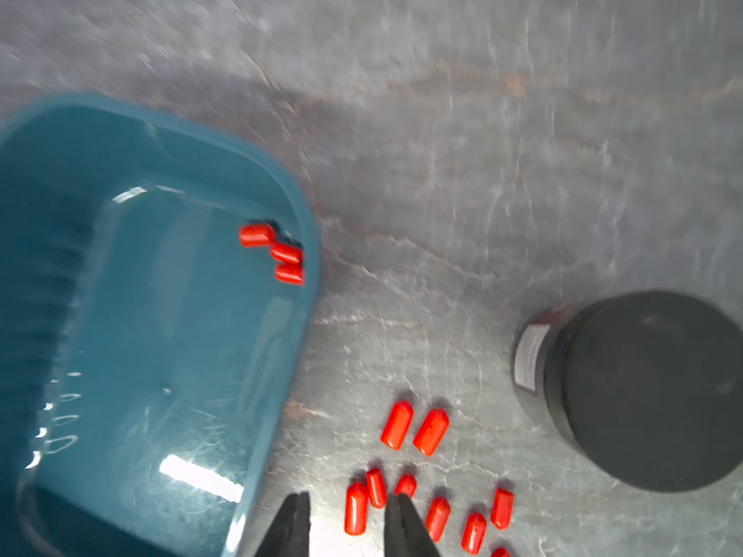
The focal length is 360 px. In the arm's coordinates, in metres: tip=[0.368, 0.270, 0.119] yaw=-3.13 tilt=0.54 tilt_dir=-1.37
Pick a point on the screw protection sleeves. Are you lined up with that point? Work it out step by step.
Screw protection sleeves: pixel (397, 423)
Going straight down, the gripper lands at: (366, 423)
Gap right in the picture ≈ 0.016 m
Gap up in the picture ≈ 0.002 m
Picture right, in the arm's axes = (cos(yaw), sin(yaw)) = (cos(-3.13), sin(-3.13)) = (-1.000, -0.012)
Picture up, in the arm's axes = (-sin(yaw), cos(yaw)) = (0.012, -1.000)
Move = gap right · picture right + gap up · picture up = 0.016 · (-1.000, -0.012) + 0.002 · (0.012, -1.000) = (-0.016, -0.002) m
New position = tip + move = (0.368, 0.270) + (-0.016, -0.002) = (0.352, 0.268) m
Length of the move = √((-0.016)² + (-0.002)²) = 0.016 m
Lined up (within 0.02 m)? 0.016 < 0.02, so yes
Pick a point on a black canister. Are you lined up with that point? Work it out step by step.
Black canister: pixel (661, 389)
Going straight down, the gripper lands at: (366, 423)
Gap right in the picture ≈ 0.109 m
Gap up in the picture ≈ 0.027 m
Picture right, in the arm's axes = (cos(yaw), sin(yaw)) = (cos(-3.13), sin(-3.13)) = (-1.000, -0.012)
Picture up, in the arm's axes = (-sin(yaw), cos(yaw)) = (0.012, -1.000)
Move = gap right · picture right + gap up · picture up = 0.109 · (-1.000, -0.012) + 0.027 · (0.012, -1.000) = (-0.109, -0.028) m
New position = tip + move = (0.368, 0.270) + (-0.109, -0.028) = (0.259, 0.242) m
Length of the move = √((-0.109)² + (-0.028)²) = 0.113 m
Lined up (within 0.02 m)? 0.113 ≥ 0.02, so no
